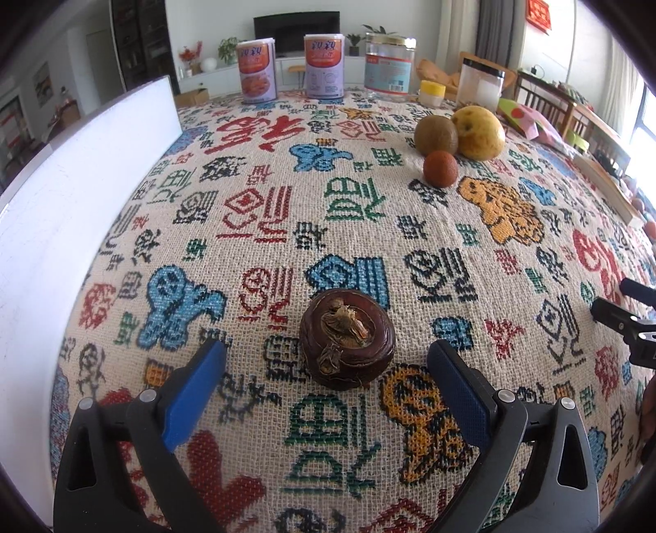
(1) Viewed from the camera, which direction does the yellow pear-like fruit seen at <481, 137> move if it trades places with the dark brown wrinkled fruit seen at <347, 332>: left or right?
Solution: left
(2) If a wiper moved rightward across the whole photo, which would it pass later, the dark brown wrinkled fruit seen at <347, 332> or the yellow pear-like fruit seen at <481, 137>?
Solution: the yellow pear-like fruit
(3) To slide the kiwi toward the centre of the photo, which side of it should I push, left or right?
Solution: right
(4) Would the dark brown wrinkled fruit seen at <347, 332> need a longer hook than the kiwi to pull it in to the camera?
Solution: no
